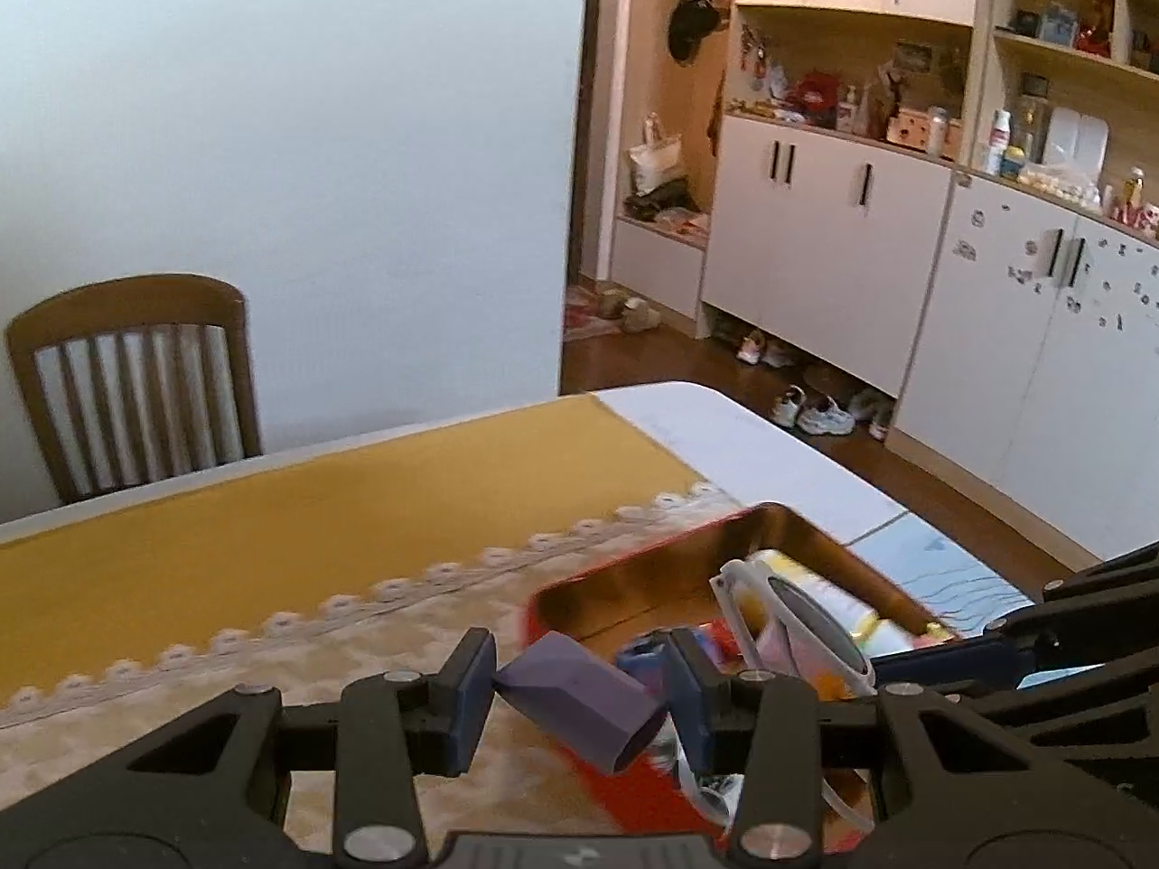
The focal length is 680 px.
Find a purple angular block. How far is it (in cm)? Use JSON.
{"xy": [577, 698], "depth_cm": 12.3}
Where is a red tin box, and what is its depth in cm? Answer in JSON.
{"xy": [630, 572], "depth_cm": 34.8}
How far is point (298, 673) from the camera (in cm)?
33.0
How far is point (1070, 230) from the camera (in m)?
1.36
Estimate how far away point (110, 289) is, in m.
0.80
